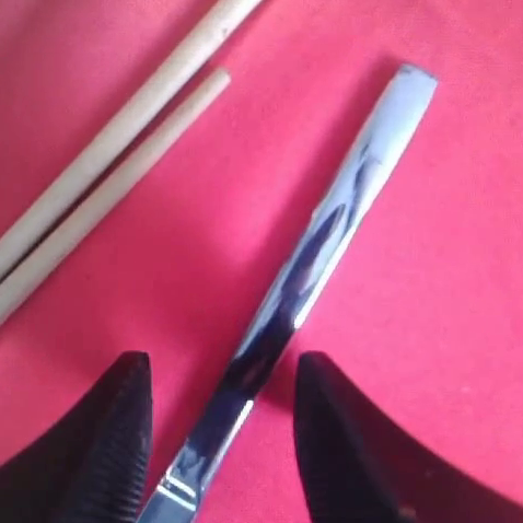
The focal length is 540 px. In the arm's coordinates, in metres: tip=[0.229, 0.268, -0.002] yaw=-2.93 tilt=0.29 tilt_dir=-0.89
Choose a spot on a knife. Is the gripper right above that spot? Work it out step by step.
Knife: pixel (304, 264)
Going straight down, the gripper lands at: (232, 375)
Error right in the image ≈ 0.017 m
Error up in the image ≈ 0.027 m
Image right, in the arm's axes = (cos(yaw), sin(yaw)) = (cos(-2.93), sin(-2.93)) = (-0.978, -0.210)
Image up, in the arm's axes = (-sin(yaw), cos(yaw)) = (0.210, -0.978)
Move = error right · image right + error up · image up = 0.017 · (-0.978, -0.210) + 0.027 · (0.210, -0.978) = (-0.011, -0.030) m
Target = tip + move = (0.229, 0.268) + (-0.011, -0.030) = (0.218, 0.238) m
Distance to move = √((-0.011)² + (-0.030)²) = 0.032 m
Lined up (within 0.02 m)? 0.032 ≥ 0.02, so no
